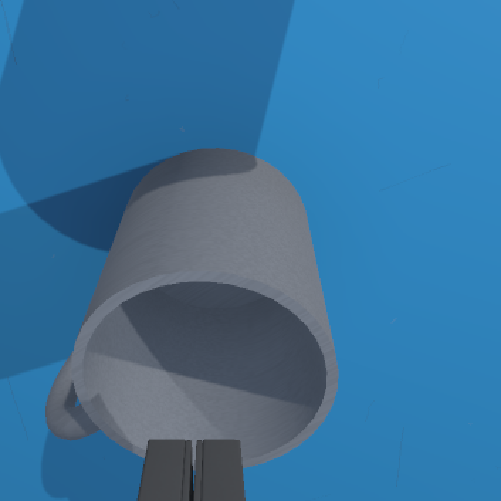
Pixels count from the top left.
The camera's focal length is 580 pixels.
**lateral offset of the surface at 61,158 from the gripper fingers? Use inches.**
2.0 inches to the left.

**Robot, how far are your fingertips from the mug located at 205,329? Use inches.**
3.4 inches.

**Measure the sideways offset of the surface at 237,371 from the jaws. Use inches.**
0.5 inches to the right.

**How far ahead of the fingertips, in the direction they point, is the surface at 61,158? Use inches.**
4.1 inches.

**how far is the surface at 237,371 in front of gripper along the direction its pointing
Use inches.**
2.3 inches.

